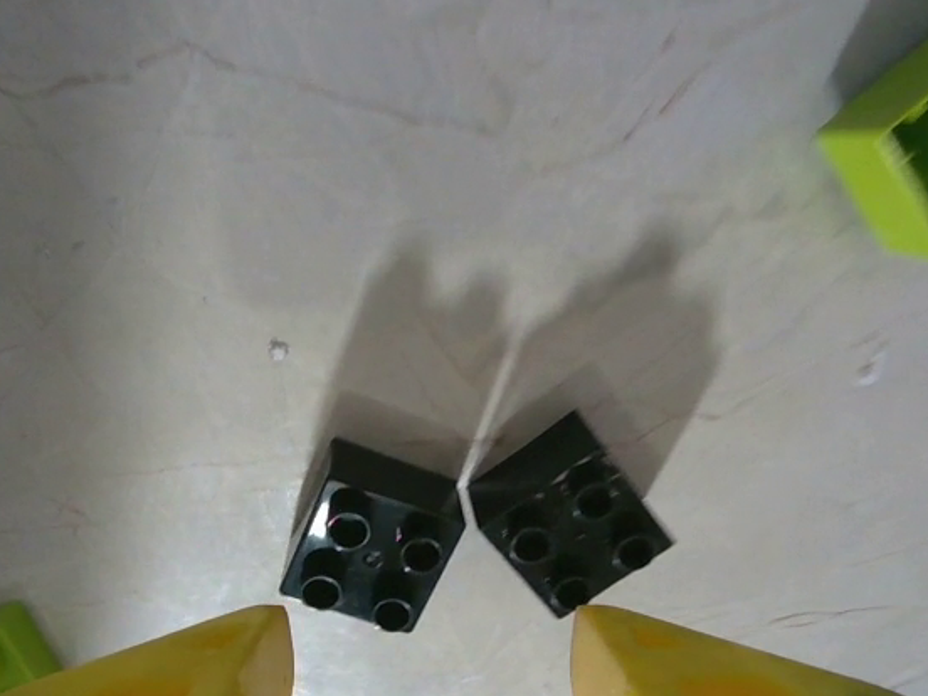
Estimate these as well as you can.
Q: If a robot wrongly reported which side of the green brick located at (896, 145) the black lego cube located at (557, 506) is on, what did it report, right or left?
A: Right
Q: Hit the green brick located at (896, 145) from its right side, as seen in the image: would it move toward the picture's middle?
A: Yes
